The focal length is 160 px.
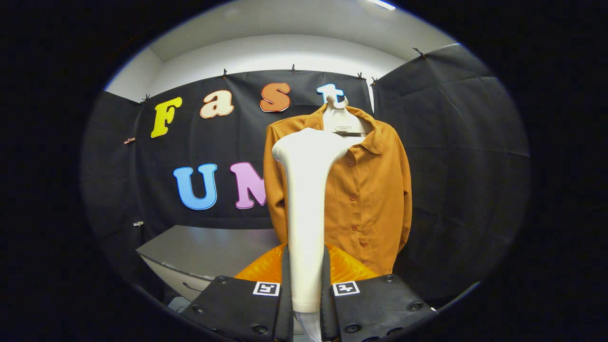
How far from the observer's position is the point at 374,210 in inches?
16.17

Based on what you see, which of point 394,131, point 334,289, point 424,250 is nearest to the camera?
point 334,289

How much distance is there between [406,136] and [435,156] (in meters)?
0.292

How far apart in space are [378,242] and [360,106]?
117.8 centimetres

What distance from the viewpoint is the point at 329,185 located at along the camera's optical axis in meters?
0.399

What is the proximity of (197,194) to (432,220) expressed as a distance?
137.6 centimetres

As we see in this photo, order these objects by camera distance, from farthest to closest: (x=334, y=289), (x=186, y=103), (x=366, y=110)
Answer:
(x=366, y=110)
(x=186, y=103)
(x=334, y=289)

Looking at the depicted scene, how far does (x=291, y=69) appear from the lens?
3.094 feet

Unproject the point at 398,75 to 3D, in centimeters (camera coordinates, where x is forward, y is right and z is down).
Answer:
(75.9, 69.5, -88.7)

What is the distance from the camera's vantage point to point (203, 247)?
0.371 m

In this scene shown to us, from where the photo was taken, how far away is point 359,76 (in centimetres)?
110.5

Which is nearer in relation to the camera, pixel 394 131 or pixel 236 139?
pixel 394 131

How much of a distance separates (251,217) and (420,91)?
1.433 m

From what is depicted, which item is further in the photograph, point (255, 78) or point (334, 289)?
point (255, 78)

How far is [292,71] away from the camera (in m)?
0.942

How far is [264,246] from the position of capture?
1.349 ft

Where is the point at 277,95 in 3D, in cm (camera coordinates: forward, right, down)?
(92.6, -20.7, -64.9)

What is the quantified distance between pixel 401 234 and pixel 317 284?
1.817 ft

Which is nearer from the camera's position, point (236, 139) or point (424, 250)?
point (424, 250)

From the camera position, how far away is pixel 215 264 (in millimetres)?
300

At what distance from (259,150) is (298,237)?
2.904 ft

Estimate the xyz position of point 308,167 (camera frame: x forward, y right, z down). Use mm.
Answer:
(138, 2, -10)

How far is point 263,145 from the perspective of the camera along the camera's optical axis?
91.9cm
